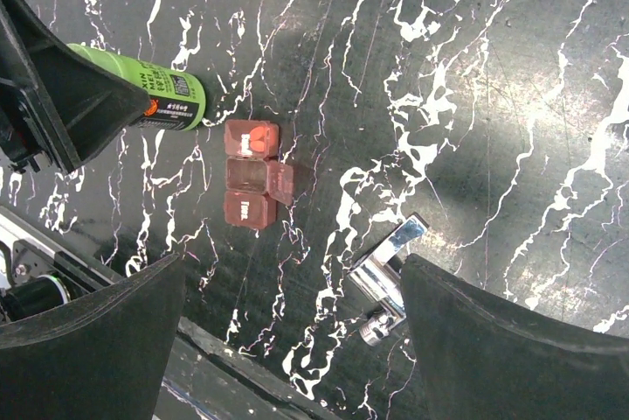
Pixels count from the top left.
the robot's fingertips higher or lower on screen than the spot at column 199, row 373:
higher
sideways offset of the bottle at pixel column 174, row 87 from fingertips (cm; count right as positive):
-9
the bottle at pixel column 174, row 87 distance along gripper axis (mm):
184
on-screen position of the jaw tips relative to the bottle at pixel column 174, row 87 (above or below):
below
